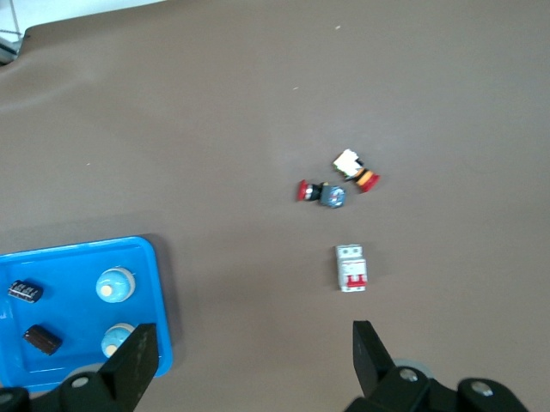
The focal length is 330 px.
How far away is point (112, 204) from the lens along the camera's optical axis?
2.017 ft

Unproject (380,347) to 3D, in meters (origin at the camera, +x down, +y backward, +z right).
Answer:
(0.053, -0.124, 0.039)

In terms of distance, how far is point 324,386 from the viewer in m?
0.62

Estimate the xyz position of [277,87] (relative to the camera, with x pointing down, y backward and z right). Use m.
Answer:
(-0.211, -0.586, 0.000)

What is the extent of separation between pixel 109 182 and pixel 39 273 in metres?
0.23

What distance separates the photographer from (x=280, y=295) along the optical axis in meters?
0.61

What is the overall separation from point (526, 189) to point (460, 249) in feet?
0.51

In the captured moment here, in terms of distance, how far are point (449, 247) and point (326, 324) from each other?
261 millimetres

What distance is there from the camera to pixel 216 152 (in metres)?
0.60

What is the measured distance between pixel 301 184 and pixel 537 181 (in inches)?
16.34

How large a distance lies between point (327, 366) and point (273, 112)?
1.570 feet

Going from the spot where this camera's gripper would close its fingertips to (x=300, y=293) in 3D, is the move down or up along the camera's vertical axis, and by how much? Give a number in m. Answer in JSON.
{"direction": "down", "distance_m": 0.098}

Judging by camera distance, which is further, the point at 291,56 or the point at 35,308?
the point at 35,308

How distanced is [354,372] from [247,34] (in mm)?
646

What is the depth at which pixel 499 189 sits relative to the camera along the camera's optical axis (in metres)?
0.58

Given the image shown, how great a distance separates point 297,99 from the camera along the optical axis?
0.59 metres

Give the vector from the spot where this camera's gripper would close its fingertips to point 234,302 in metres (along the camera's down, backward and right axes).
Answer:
(0.118, -0.455, -0.069)

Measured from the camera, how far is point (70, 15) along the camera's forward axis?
1.943ft

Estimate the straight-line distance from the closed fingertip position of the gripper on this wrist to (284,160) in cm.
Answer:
45.5

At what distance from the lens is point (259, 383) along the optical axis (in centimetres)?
62.8

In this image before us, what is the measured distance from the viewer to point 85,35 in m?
0.59

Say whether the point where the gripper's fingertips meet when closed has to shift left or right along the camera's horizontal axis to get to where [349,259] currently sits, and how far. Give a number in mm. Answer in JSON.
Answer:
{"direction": "right", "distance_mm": 130}

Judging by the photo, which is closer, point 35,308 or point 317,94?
point 317,94

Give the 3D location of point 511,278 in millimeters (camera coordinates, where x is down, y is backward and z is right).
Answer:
(128, -592, 422)
